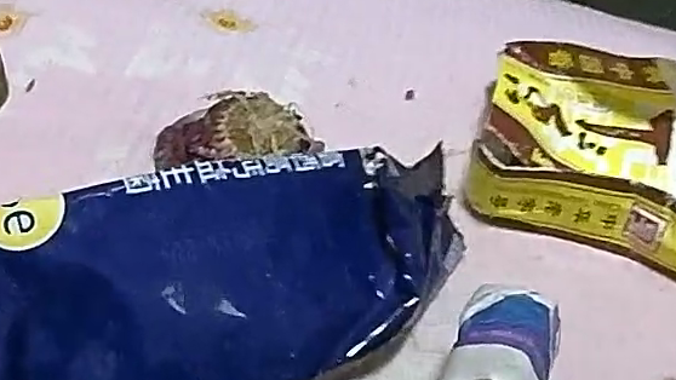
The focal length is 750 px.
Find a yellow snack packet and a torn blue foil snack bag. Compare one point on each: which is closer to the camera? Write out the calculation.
Yellow snack packet: at (596, 144), depth: about 18.9 cm
Torn blue foil snack bag: at (112, 314), depth: about 11.0 cm
Comparison: 11.0 < 18.9
Closer: torn blue foil snack bag
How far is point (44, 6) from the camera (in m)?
0.19
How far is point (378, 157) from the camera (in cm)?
15.7
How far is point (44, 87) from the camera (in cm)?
17.3
